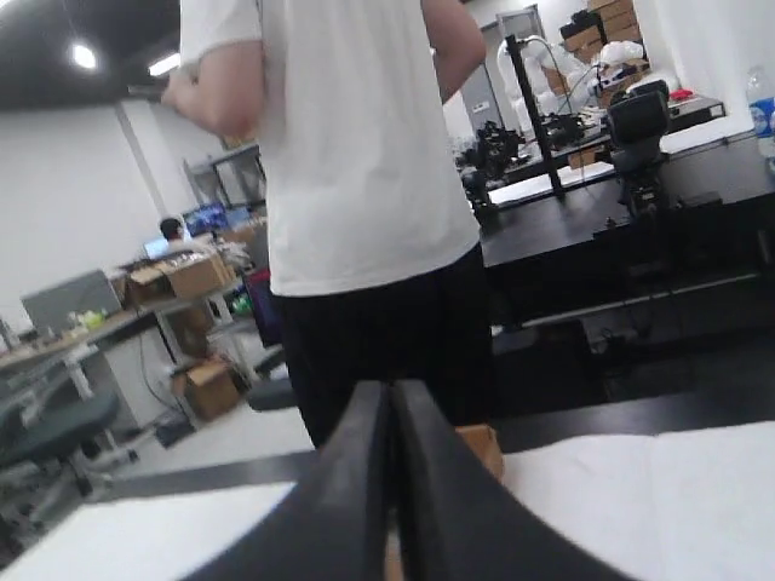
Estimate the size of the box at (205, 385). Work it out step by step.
Real size ≈ 32.5 cm
Edge pixels: (195, 366), (220, 415)
Size in pixels = √((220 − 195)² + (415 − 366)²) = 55 px
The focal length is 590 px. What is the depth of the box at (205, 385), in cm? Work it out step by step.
Distance from the camera = focal length × real size ÷ size in pixels = 590 × 32.5 ÷ 55 = 348.6 cm
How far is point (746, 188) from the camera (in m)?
1.173
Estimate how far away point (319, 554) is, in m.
0.064
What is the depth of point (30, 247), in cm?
468.4
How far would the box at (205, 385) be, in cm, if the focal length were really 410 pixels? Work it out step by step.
Distance from the camera = focal length × real size ÷ size in pixels = 410 × 32.5 ÷ 55 = 242.3 cm
